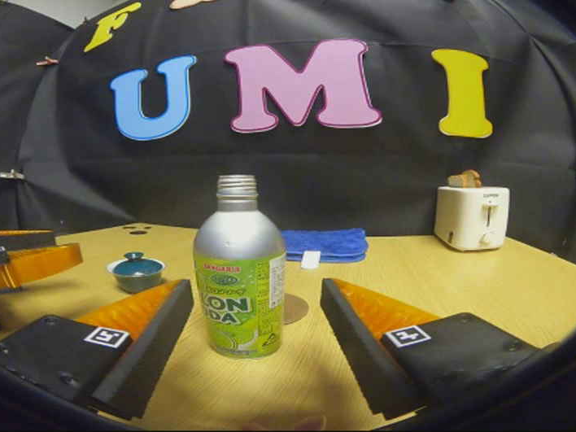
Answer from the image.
How wide should I open the fingers to get around the bottle at (239, 272)? Answer in a sentence.

The bottle at (239, 272) is roughly 7.3 centimetres across.

